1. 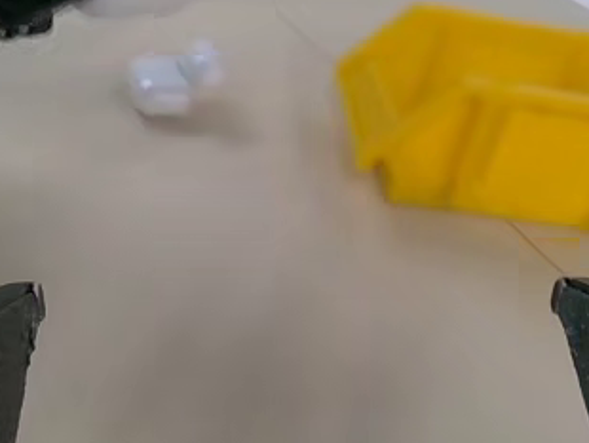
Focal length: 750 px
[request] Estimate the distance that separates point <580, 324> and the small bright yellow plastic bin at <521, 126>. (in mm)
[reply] Looks like 316 millimeters.
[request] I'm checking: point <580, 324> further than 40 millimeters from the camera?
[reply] Yes.
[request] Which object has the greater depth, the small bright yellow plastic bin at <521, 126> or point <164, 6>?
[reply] The farther one is the small bright yellow plastic bin at <521, 126>.
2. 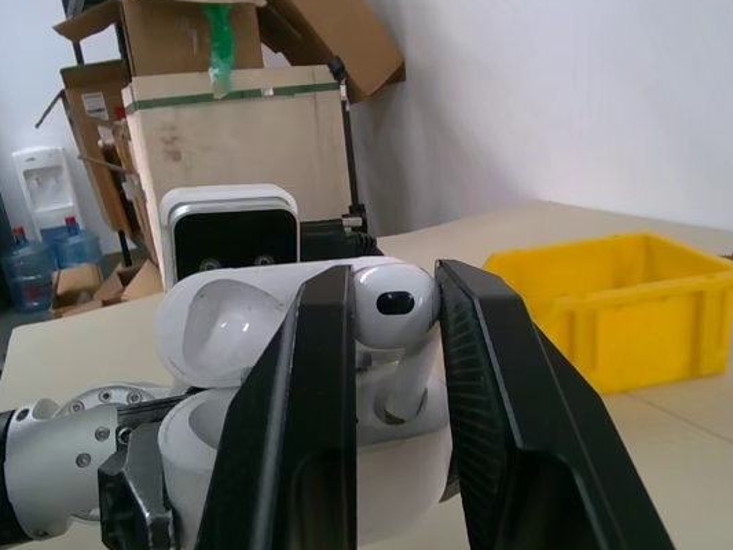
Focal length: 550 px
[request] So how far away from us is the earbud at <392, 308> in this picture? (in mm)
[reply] I'd say 92 millimeters.
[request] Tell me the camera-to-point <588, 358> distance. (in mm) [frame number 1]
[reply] About 95 millimeters from the camera.
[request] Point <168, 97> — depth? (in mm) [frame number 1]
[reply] That's 445 millimeters.
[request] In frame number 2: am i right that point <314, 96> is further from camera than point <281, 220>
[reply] Yes.
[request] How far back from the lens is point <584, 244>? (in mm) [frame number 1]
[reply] Roughly 429 millimeters.
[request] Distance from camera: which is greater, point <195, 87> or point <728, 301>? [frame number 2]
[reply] That would be point <195, 87>.
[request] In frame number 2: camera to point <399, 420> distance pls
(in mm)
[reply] About 101 millimeters.
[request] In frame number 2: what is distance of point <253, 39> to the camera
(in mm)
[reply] It's roughly 1017 millimeters from the lens.
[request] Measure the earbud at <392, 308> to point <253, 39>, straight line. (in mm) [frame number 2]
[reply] Approximately 1056 millimeters.
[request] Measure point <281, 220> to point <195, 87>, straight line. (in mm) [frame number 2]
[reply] That's roughly 831 millimeters.
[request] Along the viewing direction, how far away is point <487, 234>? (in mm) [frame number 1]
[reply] Close to 417 millimeters.
